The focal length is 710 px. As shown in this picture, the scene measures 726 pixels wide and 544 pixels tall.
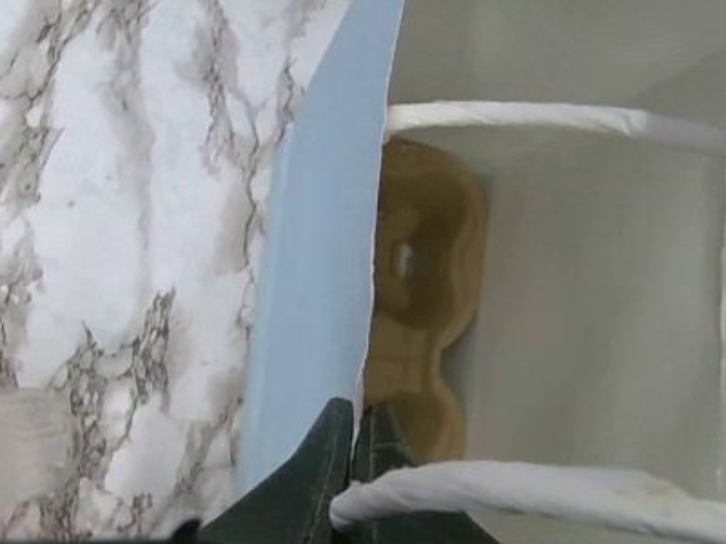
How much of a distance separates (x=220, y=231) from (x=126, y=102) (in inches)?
3.90

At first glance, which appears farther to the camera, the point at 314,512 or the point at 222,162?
the point at 222,162

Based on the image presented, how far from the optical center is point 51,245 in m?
0.44

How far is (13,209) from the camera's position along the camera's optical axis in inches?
17.40

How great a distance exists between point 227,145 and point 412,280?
177 millimetres

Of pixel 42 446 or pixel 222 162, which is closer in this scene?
pixel 42 446

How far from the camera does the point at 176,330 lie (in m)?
0.43

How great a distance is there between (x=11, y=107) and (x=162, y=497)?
10.05 inches

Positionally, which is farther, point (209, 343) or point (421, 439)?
point (209, 343)

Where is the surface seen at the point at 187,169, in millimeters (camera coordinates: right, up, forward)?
(-105, 61, 439)

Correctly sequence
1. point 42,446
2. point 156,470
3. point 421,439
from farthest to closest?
point 156,470 > point 42,446 > point 421,439

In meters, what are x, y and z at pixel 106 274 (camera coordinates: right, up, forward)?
(-0.154, -0.002, 0.434)

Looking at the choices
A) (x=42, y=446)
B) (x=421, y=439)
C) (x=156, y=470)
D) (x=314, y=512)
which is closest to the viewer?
(x=314, y=512)

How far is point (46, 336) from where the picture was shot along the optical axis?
1.417 feet

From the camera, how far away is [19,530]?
419 mm

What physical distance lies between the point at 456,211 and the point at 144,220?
213 mm

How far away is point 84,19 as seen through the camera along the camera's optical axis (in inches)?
17.84

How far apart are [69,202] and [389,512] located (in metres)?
0.41

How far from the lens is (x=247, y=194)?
43.5 cm

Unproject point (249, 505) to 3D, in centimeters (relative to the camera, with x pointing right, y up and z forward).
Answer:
(-1.4, -2.9, 8.8)

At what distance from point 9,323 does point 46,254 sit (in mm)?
47

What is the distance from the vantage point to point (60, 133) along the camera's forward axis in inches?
17.55

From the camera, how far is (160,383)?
425 mm
